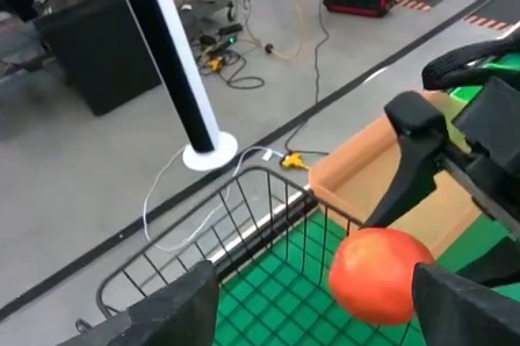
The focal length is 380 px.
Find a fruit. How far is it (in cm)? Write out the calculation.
Position in the image: (378, 256)
Edges: (362, 319), (393, 230)
Size in the image = √((393 − 362)² + (319 − 230)²) = 94 px
Real size ≈ 6.7 cm
Distance from the camera = focal length × real size / size in the image = 380 × 6.7 / 94 = 27.1 cm
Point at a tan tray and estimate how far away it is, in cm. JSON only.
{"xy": [351, 175], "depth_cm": 55.9}
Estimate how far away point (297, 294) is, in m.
0.455
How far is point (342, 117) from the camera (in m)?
2.024
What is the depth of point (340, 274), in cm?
26.6
